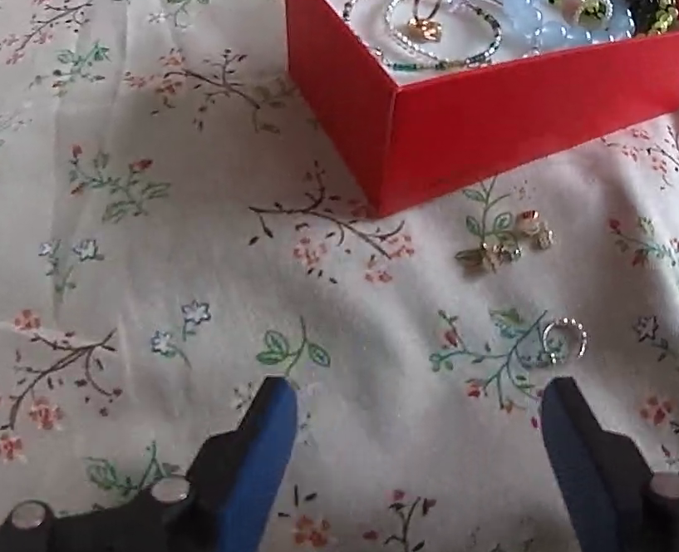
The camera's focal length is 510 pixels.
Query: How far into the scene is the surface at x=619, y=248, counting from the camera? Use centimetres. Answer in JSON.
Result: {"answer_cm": 17}
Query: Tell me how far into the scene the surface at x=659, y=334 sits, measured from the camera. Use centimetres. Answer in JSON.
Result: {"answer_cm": 16}
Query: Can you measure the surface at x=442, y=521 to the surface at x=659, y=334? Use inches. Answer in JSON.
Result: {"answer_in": 4}
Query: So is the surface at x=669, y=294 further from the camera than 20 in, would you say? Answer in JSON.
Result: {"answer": false}
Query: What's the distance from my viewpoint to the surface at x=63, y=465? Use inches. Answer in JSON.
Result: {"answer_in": 5}
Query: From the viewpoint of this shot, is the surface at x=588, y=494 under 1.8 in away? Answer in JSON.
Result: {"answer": false}
